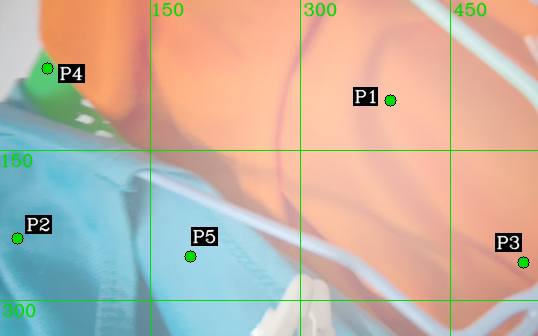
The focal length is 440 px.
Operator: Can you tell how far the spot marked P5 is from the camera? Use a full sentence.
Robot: From where the picture was taken, the spot marked P5 is about 157 mm away.
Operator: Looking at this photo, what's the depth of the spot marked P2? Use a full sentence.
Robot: The range from the camera to the spot marked P2 is 186 mm.
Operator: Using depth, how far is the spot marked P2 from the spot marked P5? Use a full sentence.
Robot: As the crow flies, the spot marked P2 to the spot marked P5 is 77 mm.
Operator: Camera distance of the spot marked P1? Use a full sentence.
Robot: The spot marked P1 has a depth from the camera of 115 mm.
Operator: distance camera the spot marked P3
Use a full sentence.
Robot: Looking through the camera, the spot marked P3 is about 109 mm away.
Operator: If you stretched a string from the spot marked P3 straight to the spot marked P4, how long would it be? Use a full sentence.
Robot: The distance separating the spot marked P3 and the spot marked P4 is roughly 187 mm.
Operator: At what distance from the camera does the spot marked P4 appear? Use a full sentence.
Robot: The spot marked P4 appears at a camera distance of 196 mm.
